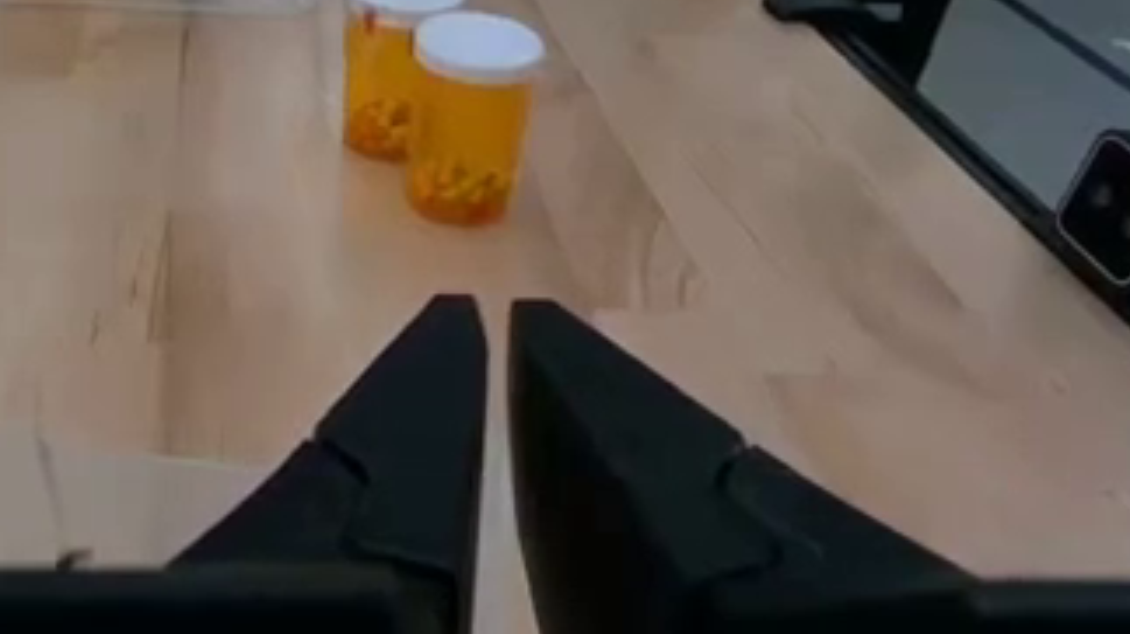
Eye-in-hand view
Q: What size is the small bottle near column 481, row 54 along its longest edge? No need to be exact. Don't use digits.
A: Eight centimetres
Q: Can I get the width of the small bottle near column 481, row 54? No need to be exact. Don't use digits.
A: Four centimetres
